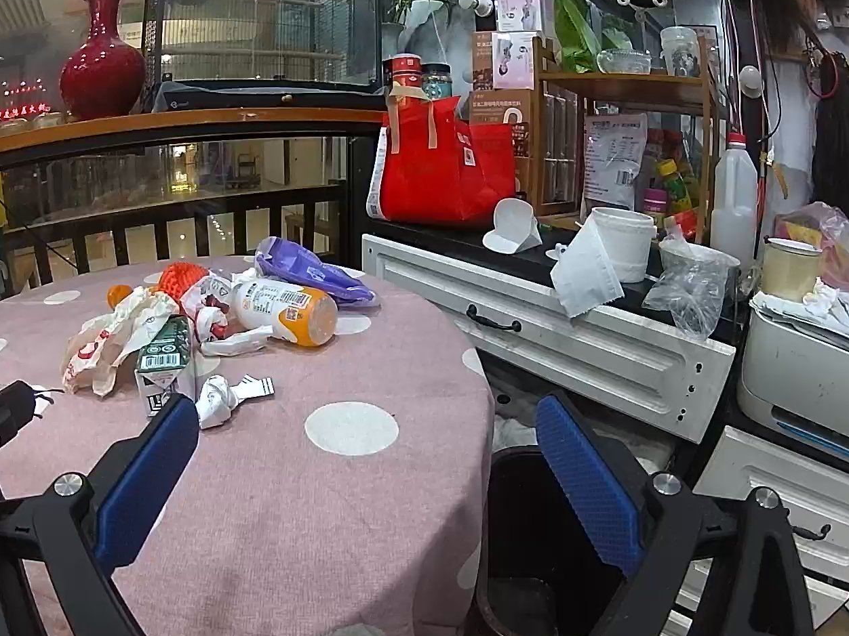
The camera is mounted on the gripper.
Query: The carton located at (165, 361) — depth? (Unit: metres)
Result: 0.297
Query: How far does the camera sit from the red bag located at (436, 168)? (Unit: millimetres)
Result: 787
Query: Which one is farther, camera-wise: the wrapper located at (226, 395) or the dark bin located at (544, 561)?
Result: dark bin
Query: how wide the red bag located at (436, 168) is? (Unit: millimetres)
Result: 284
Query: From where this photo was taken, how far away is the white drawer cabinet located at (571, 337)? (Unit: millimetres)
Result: 563
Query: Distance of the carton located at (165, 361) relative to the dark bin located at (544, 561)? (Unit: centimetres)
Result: 63.3
